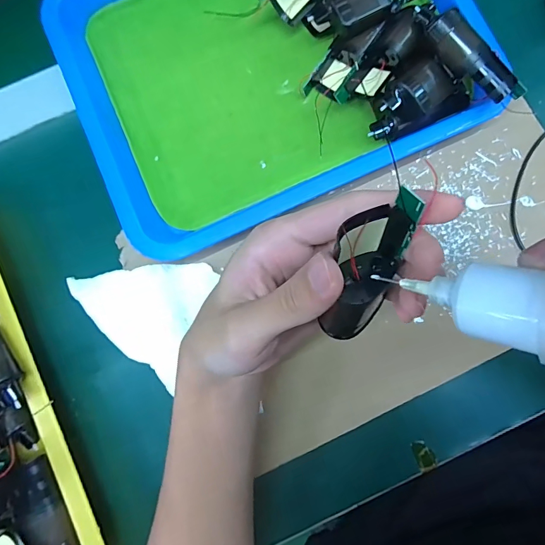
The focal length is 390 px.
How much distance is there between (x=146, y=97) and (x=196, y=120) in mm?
49

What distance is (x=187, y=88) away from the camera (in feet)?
1.113

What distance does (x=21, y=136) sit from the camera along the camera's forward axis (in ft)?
1.188

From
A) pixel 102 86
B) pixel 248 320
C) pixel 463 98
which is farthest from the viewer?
pixel 102 86

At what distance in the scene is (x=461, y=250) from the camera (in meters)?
0.302

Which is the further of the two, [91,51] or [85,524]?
[91,51]

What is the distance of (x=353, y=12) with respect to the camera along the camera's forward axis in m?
0.283

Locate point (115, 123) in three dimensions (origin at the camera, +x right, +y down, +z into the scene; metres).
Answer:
(-0.131, -0.127, 0.331)

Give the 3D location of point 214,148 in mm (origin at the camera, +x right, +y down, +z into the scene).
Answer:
(-50, -108, 335)

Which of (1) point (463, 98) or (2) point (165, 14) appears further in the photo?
(2) point (165, 14)

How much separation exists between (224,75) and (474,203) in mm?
241

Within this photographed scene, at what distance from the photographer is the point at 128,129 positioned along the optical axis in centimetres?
33.8

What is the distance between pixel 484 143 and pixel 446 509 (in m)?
0.303

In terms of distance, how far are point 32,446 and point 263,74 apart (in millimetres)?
346

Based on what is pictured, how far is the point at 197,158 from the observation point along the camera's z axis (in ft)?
1.101

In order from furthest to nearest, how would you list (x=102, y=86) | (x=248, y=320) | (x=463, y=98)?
(x=102, y=86), (x=463, y=98), (x=248, y=320)

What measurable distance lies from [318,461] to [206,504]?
0.095 m

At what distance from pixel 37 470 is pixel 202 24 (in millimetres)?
376

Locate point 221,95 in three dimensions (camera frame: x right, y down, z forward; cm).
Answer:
(-4.4, -15.6, 33.4)

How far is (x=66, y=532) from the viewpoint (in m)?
0.309

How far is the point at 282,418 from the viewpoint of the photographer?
31.0 centimetres

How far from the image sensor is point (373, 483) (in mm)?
306
